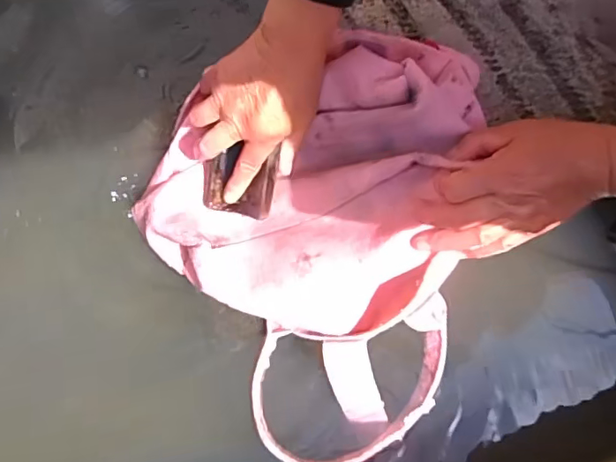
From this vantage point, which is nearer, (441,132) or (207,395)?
(441,132)

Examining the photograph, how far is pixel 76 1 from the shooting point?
0.540 metres

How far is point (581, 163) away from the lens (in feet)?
1.293

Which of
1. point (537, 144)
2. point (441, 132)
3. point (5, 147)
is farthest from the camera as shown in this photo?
point (5, 147)

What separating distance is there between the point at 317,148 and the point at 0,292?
0.336 m

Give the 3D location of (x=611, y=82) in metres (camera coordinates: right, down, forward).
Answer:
(0.246, -0.123, 0.440)

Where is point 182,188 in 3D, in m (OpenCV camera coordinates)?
(-0.120, -0.042, 0.482)

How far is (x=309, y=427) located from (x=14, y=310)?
0.984ft

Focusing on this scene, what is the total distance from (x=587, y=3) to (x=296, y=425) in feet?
1.449

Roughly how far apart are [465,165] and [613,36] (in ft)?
0.553

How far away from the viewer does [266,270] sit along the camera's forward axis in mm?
463

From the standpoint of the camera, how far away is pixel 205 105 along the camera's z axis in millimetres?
434

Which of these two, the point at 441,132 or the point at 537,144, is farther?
the point at 441,132

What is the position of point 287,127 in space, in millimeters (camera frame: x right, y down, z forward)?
(-18, -87, 425)

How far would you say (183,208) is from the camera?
47.8cm

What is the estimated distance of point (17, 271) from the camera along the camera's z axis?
49.4cm

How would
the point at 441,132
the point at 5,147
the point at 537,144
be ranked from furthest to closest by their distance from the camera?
the point at 5,147
the point at 441,132
the point at 537,144

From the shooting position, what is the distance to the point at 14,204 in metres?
0.500

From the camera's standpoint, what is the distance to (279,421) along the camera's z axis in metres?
0.477

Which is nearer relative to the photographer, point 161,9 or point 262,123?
point 262,123

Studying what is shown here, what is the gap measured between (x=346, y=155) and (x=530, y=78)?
166 millimetres

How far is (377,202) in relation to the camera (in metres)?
0.466

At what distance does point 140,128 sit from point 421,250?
308 mm
